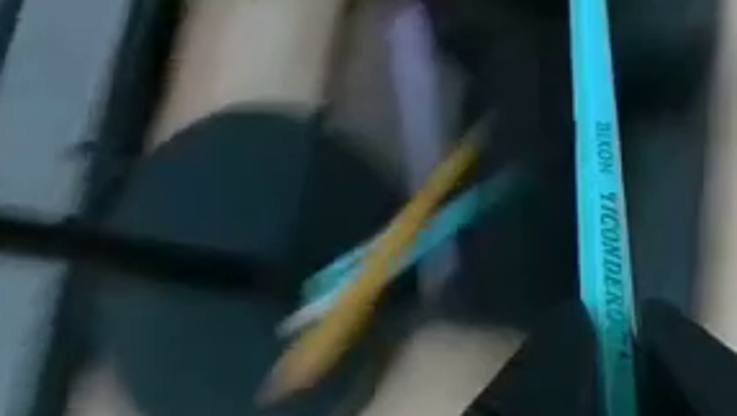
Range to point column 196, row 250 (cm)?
Close to 34.4 centimeters.

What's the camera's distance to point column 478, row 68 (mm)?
Roughly 266 millimeters from the viewpoint.

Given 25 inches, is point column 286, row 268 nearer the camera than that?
yes

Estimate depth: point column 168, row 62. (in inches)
Close to 17.7 inches.

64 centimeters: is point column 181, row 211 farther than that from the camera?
no

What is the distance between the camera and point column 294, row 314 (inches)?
13.6 inches or so.

